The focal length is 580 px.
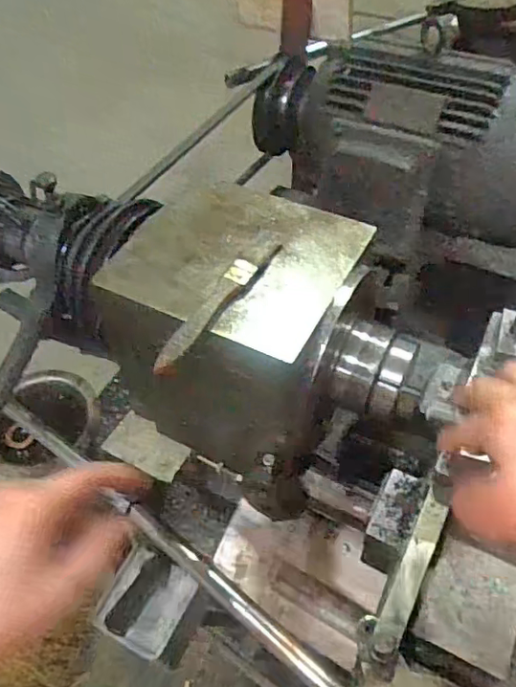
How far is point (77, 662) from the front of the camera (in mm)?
1174

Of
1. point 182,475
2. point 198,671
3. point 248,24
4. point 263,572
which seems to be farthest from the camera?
point 198,671

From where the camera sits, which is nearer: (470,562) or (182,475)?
(470,562)

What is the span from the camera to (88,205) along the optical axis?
0.548 metres

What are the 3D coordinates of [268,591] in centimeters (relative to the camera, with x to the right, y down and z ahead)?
(1.1, 24.9, 58.4)

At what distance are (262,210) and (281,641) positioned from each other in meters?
0.328

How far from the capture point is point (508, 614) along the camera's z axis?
1.343ft

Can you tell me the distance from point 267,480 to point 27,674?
0.946 metres

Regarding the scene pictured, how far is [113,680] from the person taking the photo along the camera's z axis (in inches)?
45.77

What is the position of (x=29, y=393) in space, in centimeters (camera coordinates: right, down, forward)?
(-24.8, 5.4, 63.1)

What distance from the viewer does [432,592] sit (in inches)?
16.61

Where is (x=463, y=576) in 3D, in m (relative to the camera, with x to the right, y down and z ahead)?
(0.151, 0.171, 0.428)

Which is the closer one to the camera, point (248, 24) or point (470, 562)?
point (470, 562)

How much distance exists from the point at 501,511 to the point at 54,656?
115.5 centimetres

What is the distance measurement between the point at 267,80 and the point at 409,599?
2.022 ft

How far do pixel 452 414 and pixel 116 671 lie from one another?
109.9 centimetres

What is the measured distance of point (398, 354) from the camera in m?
0.444

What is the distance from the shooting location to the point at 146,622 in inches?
23.94

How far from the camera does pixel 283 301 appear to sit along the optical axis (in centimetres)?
42.3

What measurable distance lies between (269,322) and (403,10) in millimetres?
1025

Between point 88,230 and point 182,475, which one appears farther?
point 182,475

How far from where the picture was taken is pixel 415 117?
639 mm

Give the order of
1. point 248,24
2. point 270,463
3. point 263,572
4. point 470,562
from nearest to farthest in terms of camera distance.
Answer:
point 470,562 → point 270,463 → point 263,572 → point 248,24
